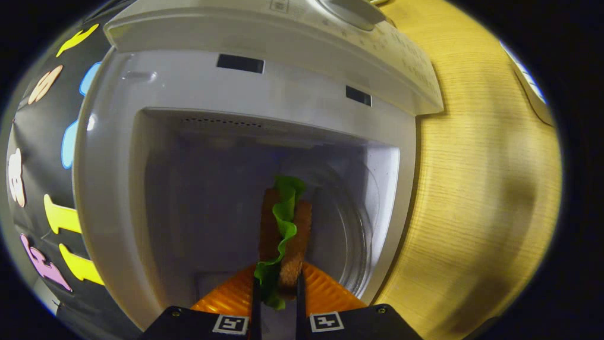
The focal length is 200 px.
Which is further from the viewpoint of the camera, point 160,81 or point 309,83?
point 309,83

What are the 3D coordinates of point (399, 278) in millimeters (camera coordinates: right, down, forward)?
(130, 148, 179)

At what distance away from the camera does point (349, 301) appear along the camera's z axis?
0.074m

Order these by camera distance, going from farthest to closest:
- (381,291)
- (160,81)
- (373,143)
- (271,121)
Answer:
(381,291) > (373,143) > (271,121) > (160,81)

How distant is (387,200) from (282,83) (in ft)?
0.456

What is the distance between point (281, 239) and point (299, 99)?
9.3cm

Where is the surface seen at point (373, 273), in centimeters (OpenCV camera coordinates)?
(8.0, 11.9, 16.3)

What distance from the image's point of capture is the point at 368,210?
17.6 cm

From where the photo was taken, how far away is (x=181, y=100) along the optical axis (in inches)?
2.61

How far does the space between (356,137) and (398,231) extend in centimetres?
12.0

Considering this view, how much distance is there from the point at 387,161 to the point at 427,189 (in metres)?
0.068

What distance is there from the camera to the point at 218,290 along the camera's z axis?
0.078 m

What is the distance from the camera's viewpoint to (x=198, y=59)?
66mm

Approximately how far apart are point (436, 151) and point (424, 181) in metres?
0.038

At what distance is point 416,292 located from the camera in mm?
152

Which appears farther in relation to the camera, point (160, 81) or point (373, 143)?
point (373, 143)

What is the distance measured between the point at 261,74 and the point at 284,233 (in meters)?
0.102

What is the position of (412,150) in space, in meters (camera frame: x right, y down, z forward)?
(0.107, -0.023, 0.158)

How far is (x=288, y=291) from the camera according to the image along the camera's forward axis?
95 mm

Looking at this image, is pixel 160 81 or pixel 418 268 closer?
pixel 160 81

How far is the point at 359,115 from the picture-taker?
4.70 inches

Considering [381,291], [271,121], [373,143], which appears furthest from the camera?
[381,291]

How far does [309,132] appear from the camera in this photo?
124mm
